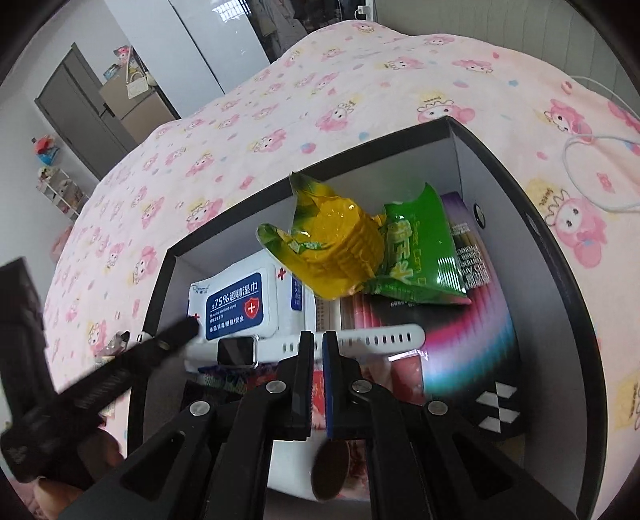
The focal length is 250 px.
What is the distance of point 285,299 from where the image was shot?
168mm

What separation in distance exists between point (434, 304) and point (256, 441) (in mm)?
127

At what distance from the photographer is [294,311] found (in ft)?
0.528

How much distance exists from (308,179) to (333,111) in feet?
1.001

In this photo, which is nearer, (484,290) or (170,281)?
(484,290)

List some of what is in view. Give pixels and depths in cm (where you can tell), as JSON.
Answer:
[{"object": "watch", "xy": [360, 340], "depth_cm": 13.8}, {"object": "white cable", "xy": [565, 159]}, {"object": "box", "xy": [560, 260]}]

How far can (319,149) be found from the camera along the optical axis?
0.351 metres

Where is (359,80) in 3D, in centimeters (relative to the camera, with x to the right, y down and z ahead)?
(8.1, -37.2, 36.2)

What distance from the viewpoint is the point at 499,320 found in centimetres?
11.3

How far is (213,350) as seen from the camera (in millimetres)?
188

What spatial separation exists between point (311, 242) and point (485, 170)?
0.116m

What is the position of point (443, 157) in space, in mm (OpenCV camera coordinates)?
(92, -84, 148)

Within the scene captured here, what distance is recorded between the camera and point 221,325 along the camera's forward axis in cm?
19.6

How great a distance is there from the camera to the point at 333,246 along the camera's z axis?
13.7cm

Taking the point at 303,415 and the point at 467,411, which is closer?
the point at 303,415

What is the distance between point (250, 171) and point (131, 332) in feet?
1.141

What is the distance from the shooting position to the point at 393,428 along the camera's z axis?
0.187 ft
